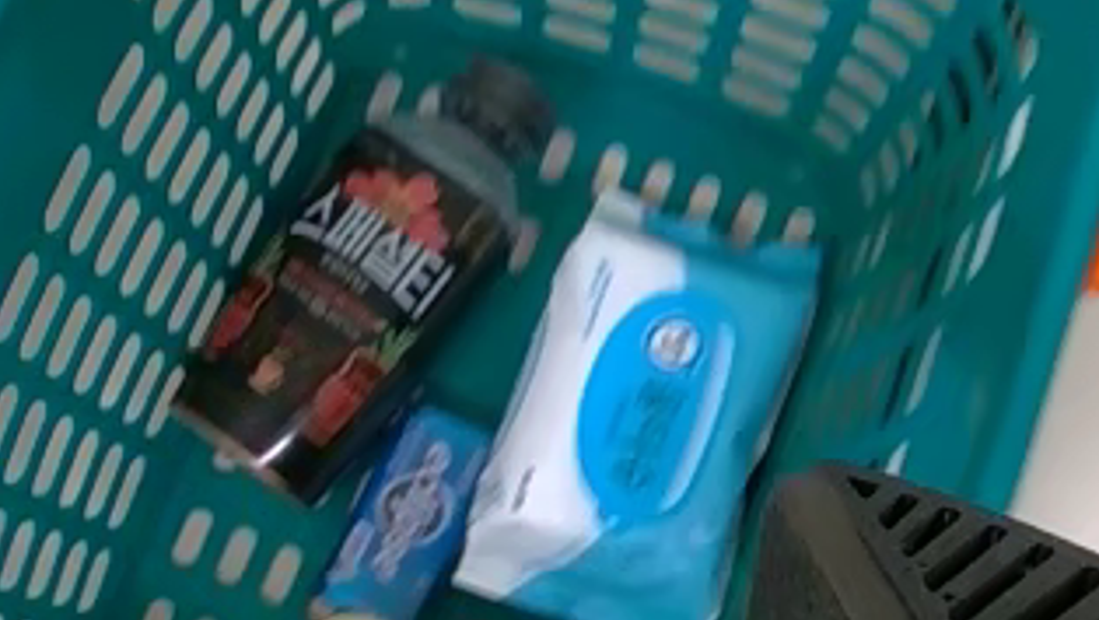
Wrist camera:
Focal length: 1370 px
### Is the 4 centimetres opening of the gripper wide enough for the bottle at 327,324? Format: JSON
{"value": false}

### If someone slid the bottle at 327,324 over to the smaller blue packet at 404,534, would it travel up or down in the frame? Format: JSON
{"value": "down"}

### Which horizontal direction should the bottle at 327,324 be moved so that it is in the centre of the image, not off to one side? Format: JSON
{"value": "right"}

